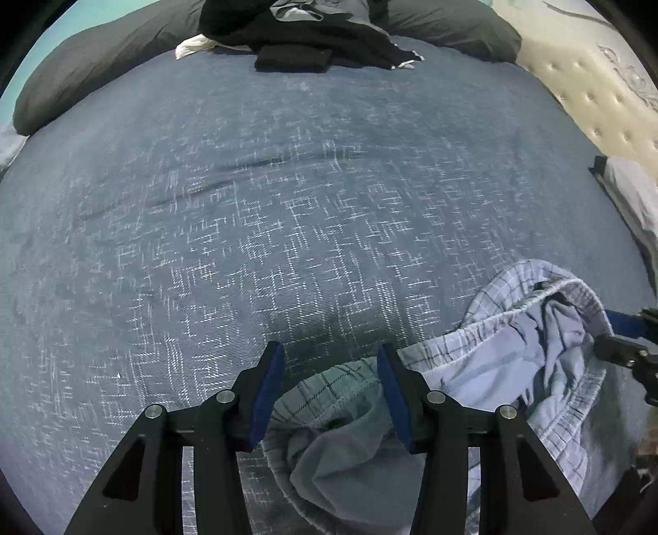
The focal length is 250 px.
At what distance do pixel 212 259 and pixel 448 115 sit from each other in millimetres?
355

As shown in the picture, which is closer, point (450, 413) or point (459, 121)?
point (450, 413)

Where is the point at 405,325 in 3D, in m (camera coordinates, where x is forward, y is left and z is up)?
(0.155, -0.047, -0.028)

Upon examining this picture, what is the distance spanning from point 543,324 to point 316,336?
18.0cm

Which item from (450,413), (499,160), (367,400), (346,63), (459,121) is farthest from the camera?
(346,63)

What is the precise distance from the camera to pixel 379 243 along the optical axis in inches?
6.86

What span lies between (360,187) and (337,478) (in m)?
0.198

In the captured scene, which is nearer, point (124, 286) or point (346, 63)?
point (124, 286)

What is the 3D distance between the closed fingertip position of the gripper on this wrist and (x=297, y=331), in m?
0.025

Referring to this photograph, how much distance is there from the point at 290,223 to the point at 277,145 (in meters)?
0.090

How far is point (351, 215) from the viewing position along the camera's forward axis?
181mm

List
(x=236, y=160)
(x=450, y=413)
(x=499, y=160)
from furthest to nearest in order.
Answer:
1. (x=499, y=160)
2. (x=236, y=160)
3. (x=450, y=413)

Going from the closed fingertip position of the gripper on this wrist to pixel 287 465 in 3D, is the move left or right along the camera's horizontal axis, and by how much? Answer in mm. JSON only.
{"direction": "left", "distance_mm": 22}

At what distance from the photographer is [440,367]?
13.5cm

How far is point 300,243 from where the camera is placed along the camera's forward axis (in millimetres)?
167

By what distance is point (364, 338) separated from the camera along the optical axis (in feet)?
0.488

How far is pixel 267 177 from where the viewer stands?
0.616ft

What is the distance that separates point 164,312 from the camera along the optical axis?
0.451 ft

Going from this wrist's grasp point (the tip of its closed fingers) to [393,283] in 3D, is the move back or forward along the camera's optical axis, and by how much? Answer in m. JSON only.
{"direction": "forward", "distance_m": 0.033}

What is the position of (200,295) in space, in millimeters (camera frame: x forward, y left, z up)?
(145, 82, -9)

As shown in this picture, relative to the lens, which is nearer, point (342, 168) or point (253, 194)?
point (253, 194)

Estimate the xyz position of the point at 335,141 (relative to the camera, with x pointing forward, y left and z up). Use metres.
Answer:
(0.215, -0.005, 0.132)

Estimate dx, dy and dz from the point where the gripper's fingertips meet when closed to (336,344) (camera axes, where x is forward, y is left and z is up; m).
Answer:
(0.015, -0.003, -0.003)

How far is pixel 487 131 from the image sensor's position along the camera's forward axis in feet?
0.916

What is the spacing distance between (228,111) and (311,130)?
10.8 centimetres

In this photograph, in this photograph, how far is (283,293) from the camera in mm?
153

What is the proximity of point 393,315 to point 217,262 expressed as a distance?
0.119 m
